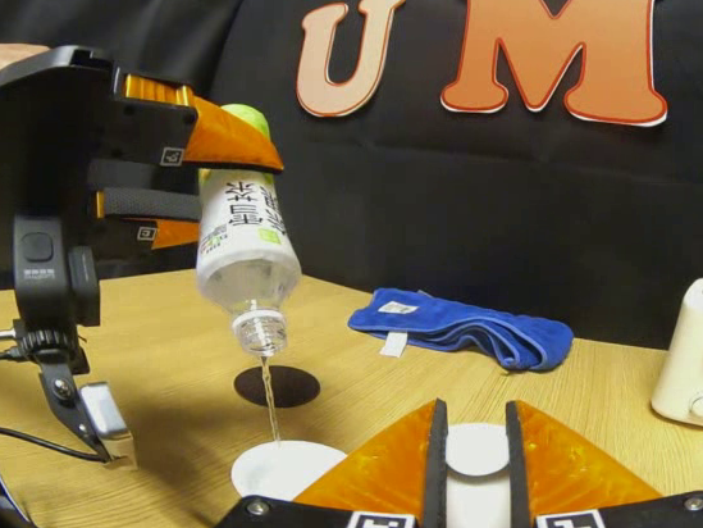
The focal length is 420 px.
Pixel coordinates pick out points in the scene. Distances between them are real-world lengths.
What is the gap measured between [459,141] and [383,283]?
1.045ft

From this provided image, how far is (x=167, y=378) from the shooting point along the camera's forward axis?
0.441 meters

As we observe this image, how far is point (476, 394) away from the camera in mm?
432

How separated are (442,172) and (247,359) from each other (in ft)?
1.404

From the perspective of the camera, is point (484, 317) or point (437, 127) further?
point (437, 127)

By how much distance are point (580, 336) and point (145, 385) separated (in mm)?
608

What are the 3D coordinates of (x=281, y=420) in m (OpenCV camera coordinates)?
(-0.079, 0.175, 0.380)

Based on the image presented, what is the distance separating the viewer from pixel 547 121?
0.493 m

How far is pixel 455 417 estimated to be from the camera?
0.384 metres

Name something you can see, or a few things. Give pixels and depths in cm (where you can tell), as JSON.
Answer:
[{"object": "white teacup lid", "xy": [476, 451], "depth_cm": 11.1}, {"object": "dark round coaster", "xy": [284, 382], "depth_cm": 46.0}, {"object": "folded blue cloth", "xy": [461, 326], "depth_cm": 54.7}, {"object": "small box", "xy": [96, 413]}]

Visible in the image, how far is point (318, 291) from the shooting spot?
79.4 cm

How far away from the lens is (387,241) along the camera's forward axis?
72.2 centimetres

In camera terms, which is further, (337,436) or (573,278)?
(573,278)

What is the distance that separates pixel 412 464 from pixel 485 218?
54.2 centimetres

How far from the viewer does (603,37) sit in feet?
1.317

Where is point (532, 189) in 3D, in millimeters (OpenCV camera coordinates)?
(255, -121, 534)

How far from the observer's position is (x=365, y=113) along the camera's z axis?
69.9cm

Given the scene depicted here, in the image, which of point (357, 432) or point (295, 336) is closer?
point (357, 432)
